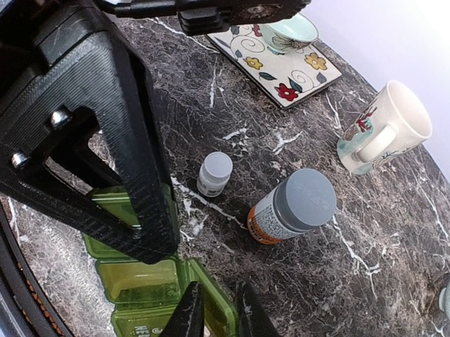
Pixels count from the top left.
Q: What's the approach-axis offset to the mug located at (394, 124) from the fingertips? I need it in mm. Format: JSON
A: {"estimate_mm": 170}
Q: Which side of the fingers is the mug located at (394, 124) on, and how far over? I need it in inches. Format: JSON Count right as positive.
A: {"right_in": 8.2}
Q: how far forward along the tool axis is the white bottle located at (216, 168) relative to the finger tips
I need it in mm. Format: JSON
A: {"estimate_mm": 152}
